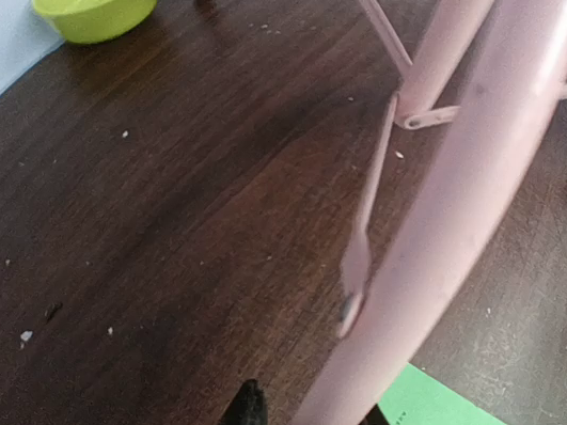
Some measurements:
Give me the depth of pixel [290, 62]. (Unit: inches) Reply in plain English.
Relative to the camera, pixel [290, 62] sits at a depth of 9.9 inches.

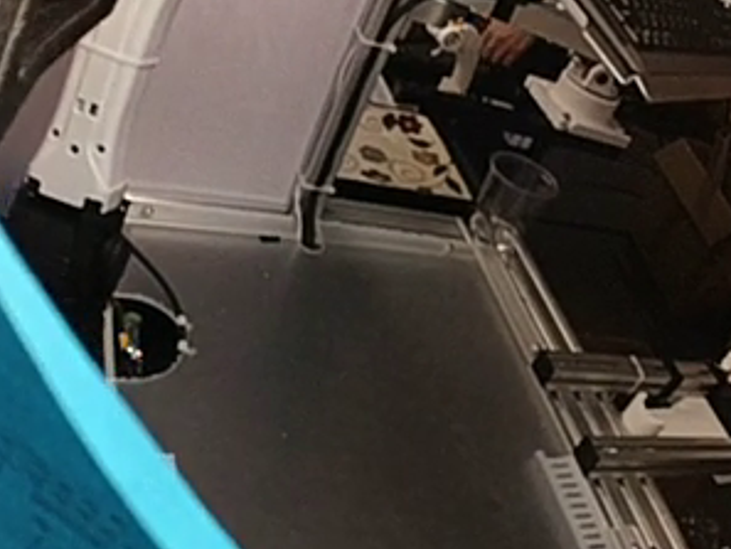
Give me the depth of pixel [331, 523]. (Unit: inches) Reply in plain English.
Relative to the camera, pixel [331, 523] sits at a depth of 23.6 inches.

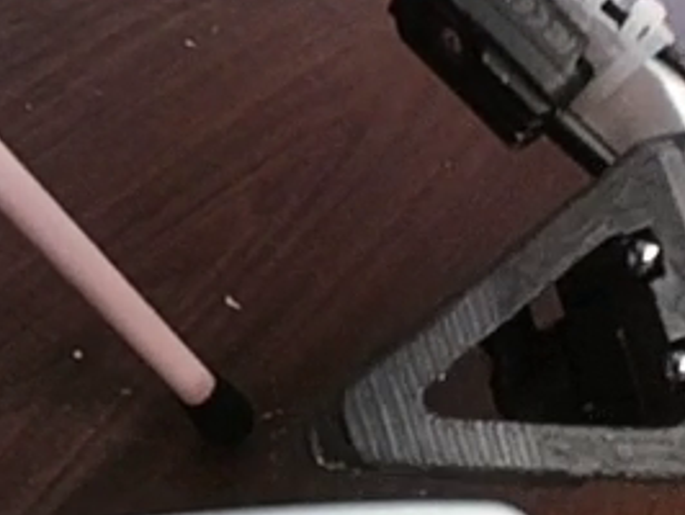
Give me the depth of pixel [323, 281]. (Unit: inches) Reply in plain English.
Relative to the camera, pixel [323, 281] sits at a depth of 14.4 inches.

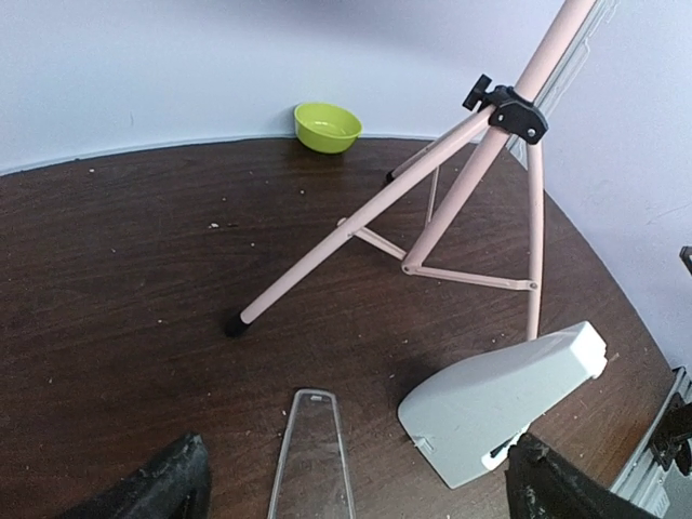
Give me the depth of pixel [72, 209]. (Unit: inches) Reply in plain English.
Relative to the camera, pixel [72, 209] sits at a depth of 14.2 inches.

